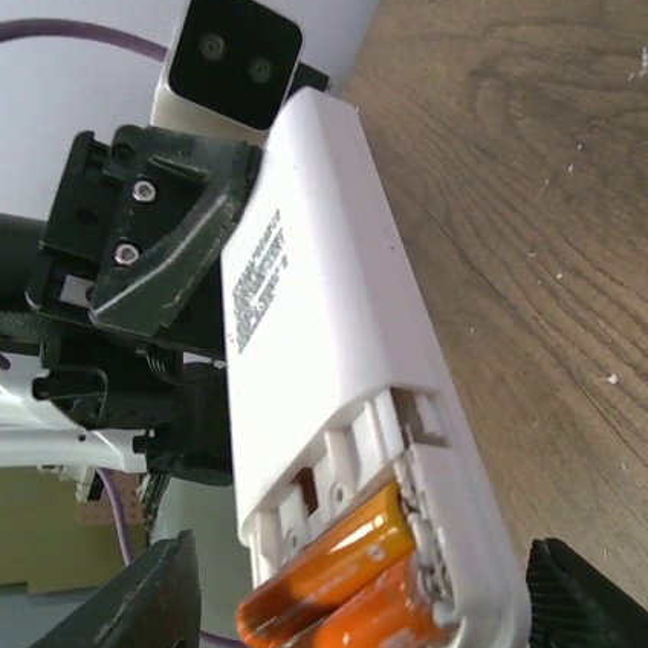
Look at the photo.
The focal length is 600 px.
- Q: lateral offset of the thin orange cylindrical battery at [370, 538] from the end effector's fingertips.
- left by 0.2 cm
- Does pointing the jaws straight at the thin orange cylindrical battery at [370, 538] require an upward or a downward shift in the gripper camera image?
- up
